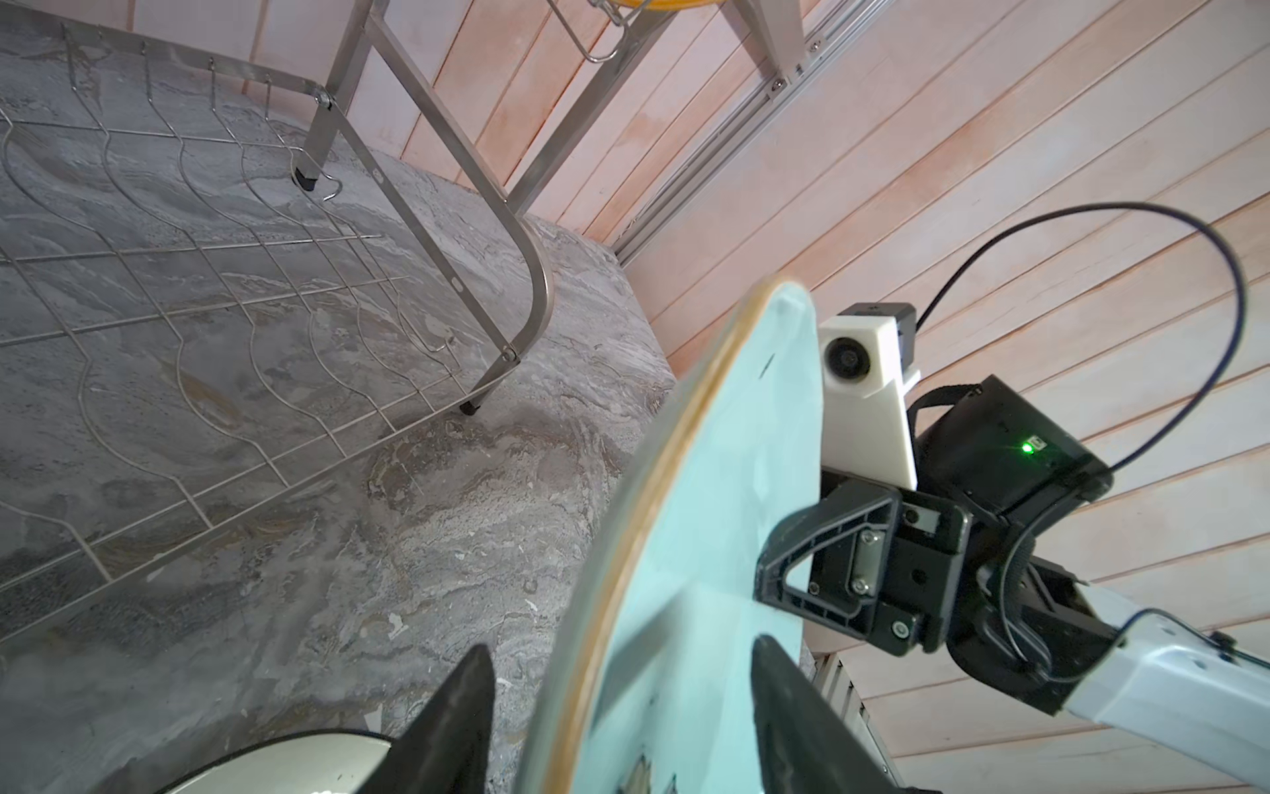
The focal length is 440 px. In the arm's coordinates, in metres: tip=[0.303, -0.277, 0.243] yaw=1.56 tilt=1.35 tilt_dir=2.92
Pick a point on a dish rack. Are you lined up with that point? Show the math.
Dish rack: at (213, 365)
Where the gripper would land if it went straight down: (300, 788)
Error right in the picture: about -0.136 m
Error up in the picture: about 0.177 m
Picture right, in the arm's axes = (cos(yaw), sin(yaw)) = (cos(1.56), sin(1.56)) = (0.011, 1.000)
Picture up, in the arm's axes = (-sin(yaw), cos(yaw)) = (-1.000, 0.011)
Move = error right * picture right + error up * picture up = -0.136 * (0.011, 1.000) + 0.177 * (-1.000, 0.011) = (-0.178, -0.134) m
Target = tip + move = (0.303, -0.277) + (-0.178, -0.134) = (0.125, -0.411) m
Distance to move = sqrt((-0.178)^2 + (-0.134)^2) = 0.223 m
Lined up (within 0.02 m)? 0.223 >= 0.02, so no
